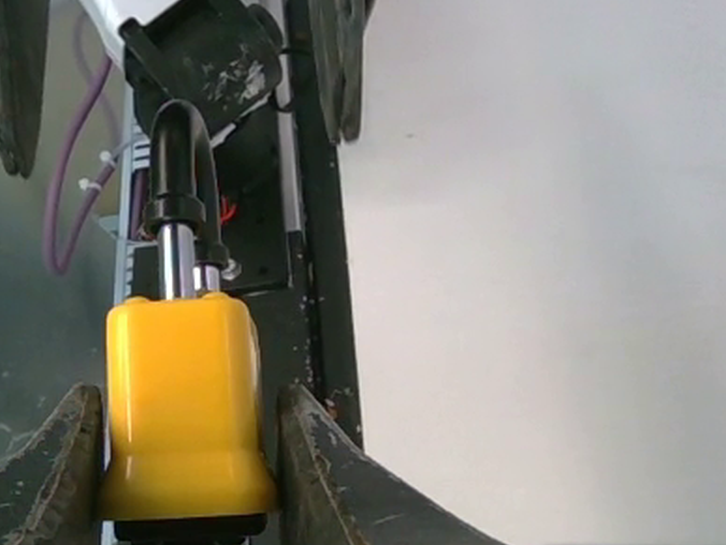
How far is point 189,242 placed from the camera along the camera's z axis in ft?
0.43

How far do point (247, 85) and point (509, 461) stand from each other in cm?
24.9

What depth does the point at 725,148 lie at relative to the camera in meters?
0.54

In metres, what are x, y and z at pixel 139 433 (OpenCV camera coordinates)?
(-0.032, 0.023, 0.113)

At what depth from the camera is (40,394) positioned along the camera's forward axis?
489 mm

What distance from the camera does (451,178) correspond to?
546 millimetres

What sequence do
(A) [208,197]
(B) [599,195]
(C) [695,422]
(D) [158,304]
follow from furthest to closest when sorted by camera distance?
1. (B) [599,195]
2. (C) [695,422]
3. (A) [208,197]
4. (D) [158,304]

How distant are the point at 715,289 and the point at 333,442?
1.400ft

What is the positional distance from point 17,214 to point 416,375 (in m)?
0.32

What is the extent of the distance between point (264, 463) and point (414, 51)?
0.53 m

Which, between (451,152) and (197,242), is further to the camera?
(451,152)

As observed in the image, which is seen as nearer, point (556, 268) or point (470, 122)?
point (556, 268)

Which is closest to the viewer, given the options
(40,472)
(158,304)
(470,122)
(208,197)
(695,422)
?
(40,472)

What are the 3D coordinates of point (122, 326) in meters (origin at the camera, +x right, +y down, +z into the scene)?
(-0.037, 0.008, 0.118)

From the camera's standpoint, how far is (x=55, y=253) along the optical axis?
21.47 inches

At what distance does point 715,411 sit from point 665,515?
6.3cm

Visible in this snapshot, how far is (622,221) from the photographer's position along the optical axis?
1.699 ft

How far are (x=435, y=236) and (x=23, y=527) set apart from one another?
45.9 cm

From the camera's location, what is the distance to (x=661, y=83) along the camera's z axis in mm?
566

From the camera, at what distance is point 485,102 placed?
0.58m

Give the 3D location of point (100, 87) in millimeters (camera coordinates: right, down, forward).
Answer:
(-212, -150, 626)

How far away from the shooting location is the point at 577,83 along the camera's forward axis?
0.57 m
